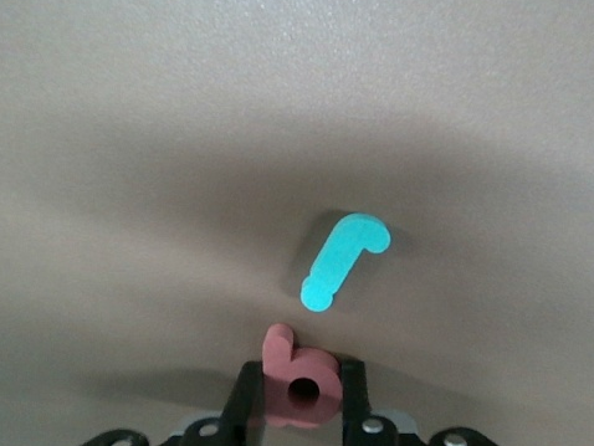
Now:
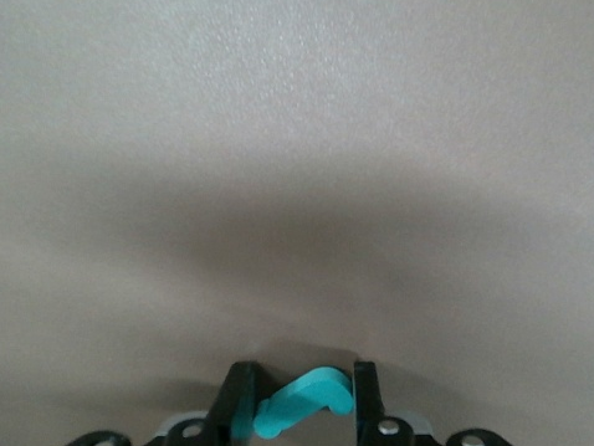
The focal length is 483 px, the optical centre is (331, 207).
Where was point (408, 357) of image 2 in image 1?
[480, 196]
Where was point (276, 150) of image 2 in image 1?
out of view
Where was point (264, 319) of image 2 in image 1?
[319, 151]
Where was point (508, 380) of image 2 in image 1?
[592, 226]
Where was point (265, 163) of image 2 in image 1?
out of view
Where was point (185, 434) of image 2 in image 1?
on the gripper
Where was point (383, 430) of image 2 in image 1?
on the gripper
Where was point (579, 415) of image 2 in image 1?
out of view
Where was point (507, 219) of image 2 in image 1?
out of view
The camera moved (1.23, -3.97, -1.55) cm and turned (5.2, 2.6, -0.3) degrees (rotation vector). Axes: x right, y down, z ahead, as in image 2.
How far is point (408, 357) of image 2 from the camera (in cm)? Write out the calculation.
In image 1: (480, 196)
Lens distortion: small
With the camera's turn undone = (480, 196) rotated by (-5.2, -2.6, 0.3) degrees = (457, 240)
Disparity in y = 240 − 357 = -117 px
Pixels from centre = 240 − 207 = 33 px
Depth = (focal length × move down − pixels from centre × move ahead) / disparity = (483 × (-3.97) − 33 × (-1.55)) / (-117) = (-1917.51 − (-51.15)) / (-117) = -1866.36 / (-117) = 16.0 cm
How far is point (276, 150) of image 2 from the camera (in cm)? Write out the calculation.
In image 1: out of view, so can't triangulate
Depth by eye ≈ 14.8 cm
